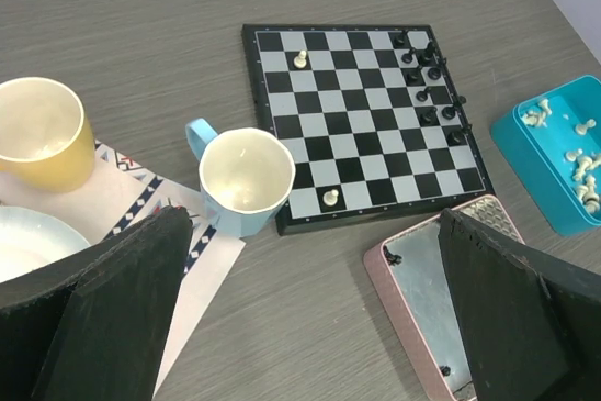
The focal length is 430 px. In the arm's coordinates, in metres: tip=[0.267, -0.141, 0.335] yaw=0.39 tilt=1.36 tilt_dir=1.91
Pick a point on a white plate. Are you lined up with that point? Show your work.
White plate: at (16, 241)
Spot straight below the gripper: (238, 326)
Offset right in the image ≈ -0.204 m
Offset up in the image ≈ 0.062 m
Image right, in the arm's axes = (cos(yaw), sin(yaw)) = (cos(0.39), sin(0.39)) = (0.925, 0.380)
Image up, in the arm's axes = (-sin(yaw), cos(yaw)) = (-0.380, 0.925)
Move = offset right · image right + offset up · image up = -0.204 · (0.925, 0.380) + 0.062 · (-0.380, 0.925) = (-0.212, -0.020) m
Target = tip + move = (0.267, -0.141) + (-0.212, -0.020) = (0.055, -0.161) m
Length of the move = √((-0.212)² + (-0.020)²) = 0.213 m
Lined up (within 0.02 m)? 0.213 ≥ 0.02, so no
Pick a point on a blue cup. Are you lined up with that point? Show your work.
Blue cup: at (246, 167)
Spot straight below the gripper: (238, 326)
Offset right in the image ≈ -0.009 m
Offset up in the image ≈ 0.150 m
Image right, in the arm's axes = (cos(yaw), sin(yaw)) = (cos(0.39), sin(0.39)) = (0.925, 0.380)
Image up, in the arm's axes = (-sin(yaw), cos(yaw)) = (-0.380, 0.925)
Move = offset right · image right + offset up · image up = -0.009 · (0.925, 0.380) + 0.150 · (-0.380, 0.925) = (-0.065, 0.135) m
Target = tip + move = (0.267, -0.141) + (-0.065, 0.135) = (0.202, -0.006) m
Length of the move = √((-0.065)² + 0.135²) = 0.150 m
Lined up (within 0.02 m)? 0.150 ≥ 0.02, so no
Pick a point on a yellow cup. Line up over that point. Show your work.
Yellow cup: at (31, 129)
Spot straight below the gripper: (238, 326)
Offset right in the image ≈ -0.214 m
Offset up in the image ≈ 0.164 m
Image right, in the arm's axes = (cos(yaw), sin(yaw)) = (cos(0.39), sin(0.39)) = (0.925, 0.380)
Image up, in the arm's axes = (-sin(yaw), cos(yaw)) = (-0.380, 0.925)
Move = offset right · image right + offset up · image up = -0.214 · (0.925, 0.380) + 0.164 · (-0.380, 0.925) = (-0.260, 0.070) m
Target = tip + move = (0.267, -0.141) + (-0.260, 0.070) = (0.007, -0.071) m
Length of the move = √((-0.260)² + 0.070²) = 0.269 m
Lined up before the move (within 0.02 m)? 0.269 ≥ 0.02, so no
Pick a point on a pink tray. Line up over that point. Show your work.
Pink tray: at (411, 287)
Spot straight below the gripper: (238, 326)
Offset right in the image ≈ 0.188 m
Offset up in the image ≈ 0.046 m
Image right, in the arm's axes = (cos(yaw), sin(yaw)) = (cos(0.39), sin(0.39)) = (0.925, 0.380)
Image up, in the arm's axes = (-sin(yaw), cos(yaw)) = (-0.380, 0.925)
Move = offset right · image right + offset up · image up = 0.188 · (0.925, 0.380) + 0.046 · (-0.380, 0.925) = (0.156, 0.114) m
Target = tip + move = (0.267, -0.141) + (0.156, 0.114) = (0.423, -0.027) m
Length of the move = √(0.156² + 0.114²) = 0.193 m
Lined up before the move (within 0.02 m)? 0.193 ≥ 0.02, so no
